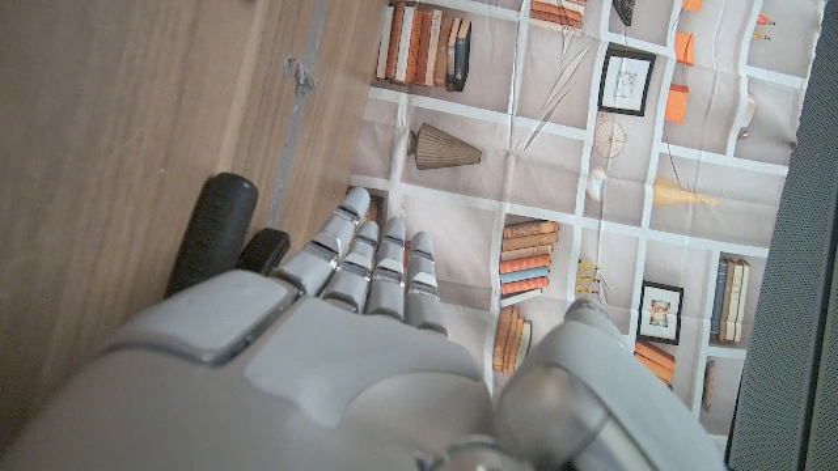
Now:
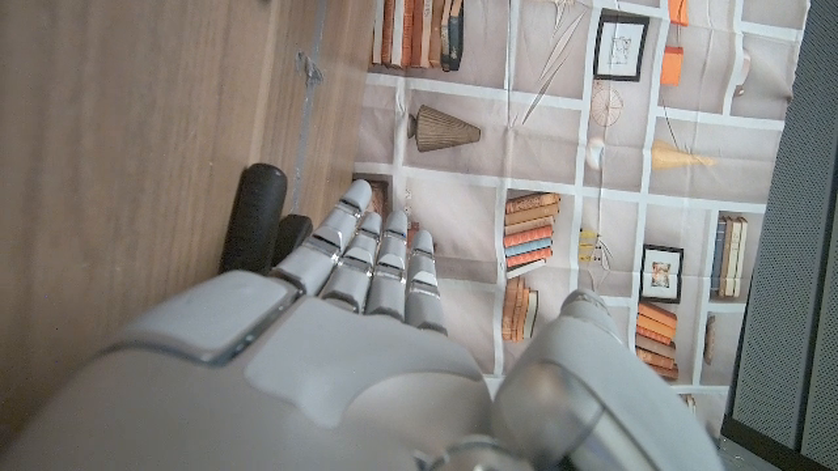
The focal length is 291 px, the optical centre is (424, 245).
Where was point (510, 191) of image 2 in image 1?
[508, 216]
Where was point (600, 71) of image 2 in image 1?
[605, 103]
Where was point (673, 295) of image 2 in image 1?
[672, 335]
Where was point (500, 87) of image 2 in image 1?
[504, 111]
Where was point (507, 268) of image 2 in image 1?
[502, 296]
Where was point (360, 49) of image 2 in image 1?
[364, 61]
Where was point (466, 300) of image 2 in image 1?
[457, 325]
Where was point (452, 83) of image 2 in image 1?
[456, 103]
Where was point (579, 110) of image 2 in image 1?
[582, 140]
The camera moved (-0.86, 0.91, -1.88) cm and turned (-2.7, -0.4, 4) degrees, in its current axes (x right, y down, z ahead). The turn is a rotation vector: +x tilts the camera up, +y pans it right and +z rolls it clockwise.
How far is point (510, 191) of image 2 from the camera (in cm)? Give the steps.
Same point in image 1: (508, 216)
Lens distortion: small
Without the rotation = (508, 216) rotated by (2.7, 0.4, -4) degrees = (508, 196)
Shift in y = 196 − 191 = 5 px, too small to triangulate
Depth ≈ 54.6 cm
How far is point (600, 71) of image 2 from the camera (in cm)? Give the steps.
Same point in image 1: (605, 103)
Lens distortion: small, but non-square pixels can throw off triangulation
Depth ≈ 54.5 cm
